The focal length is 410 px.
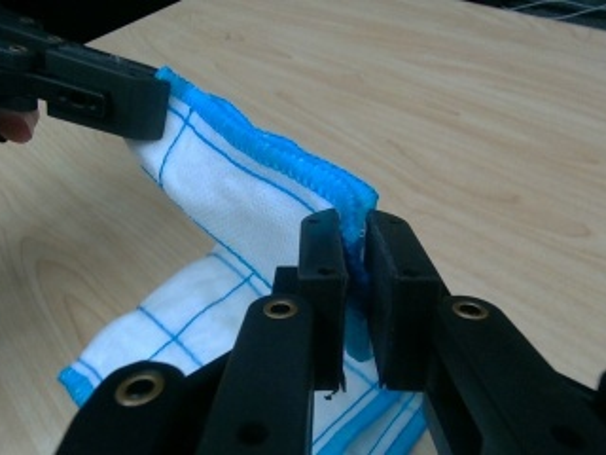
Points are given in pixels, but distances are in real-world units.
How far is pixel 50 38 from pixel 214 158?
84 millimetres

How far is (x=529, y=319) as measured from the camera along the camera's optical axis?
200 mm

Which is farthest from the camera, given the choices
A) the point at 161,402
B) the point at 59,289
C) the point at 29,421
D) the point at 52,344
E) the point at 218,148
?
the point at 59,289

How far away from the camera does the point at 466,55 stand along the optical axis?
0.371 m

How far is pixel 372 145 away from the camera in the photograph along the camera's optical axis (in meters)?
0.300

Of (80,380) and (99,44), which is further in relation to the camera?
(99,44)

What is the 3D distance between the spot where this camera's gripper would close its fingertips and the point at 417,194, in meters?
0.166

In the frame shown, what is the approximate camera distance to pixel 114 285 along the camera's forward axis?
0.796 ft

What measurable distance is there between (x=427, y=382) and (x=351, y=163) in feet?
0.746

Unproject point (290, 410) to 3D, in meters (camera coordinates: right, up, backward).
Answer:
(-0.001, -0.022, -0.049)

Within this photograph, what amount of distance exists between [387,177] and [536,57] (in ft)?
0.674

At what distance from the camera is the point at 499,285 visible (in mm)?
214

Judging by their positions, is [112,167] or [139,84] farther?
[112,167]

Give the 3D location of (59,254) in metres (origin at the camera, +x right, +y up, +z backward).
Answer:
(-0.155, -0.017, -0.264)

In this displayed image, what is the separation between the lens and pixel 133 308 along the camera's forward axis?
0.230 metres

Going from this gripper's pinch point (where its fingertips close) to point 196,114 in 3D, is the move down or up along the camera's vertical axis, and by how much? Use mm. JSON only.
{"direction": "up", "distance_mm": 46}

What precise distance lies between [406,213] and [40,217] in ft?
0.819

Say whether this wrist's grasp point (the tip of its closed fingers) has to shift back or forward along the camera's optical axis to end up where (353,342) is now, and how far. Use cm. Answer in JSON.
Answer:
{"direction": "back", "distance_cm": 1.9}

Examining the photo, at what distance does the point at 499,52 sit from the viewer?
37.0 centimetres

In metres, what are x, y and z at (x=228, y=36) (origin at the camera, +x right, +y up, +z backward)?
(-0.082, 0.210, -0.454)

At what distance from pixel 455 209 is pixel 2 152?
1.199 ft

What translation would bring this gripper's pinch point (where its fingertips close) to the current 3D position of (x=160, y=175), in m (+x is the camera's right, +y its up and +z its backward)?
(-0.065, 0.026, -0.044)

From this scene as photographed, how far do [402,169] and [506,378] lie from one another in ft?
0.780

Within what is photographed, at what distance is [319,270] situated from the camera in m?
0.075

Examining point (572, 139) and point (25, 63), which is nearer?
point (25, 63)

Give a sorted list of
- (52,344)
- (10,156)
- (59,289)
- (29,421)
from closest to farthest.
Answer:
(29,421) → (52,344) → (59,289) → (10,156)

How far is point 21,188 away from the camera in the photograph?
1.028 feet
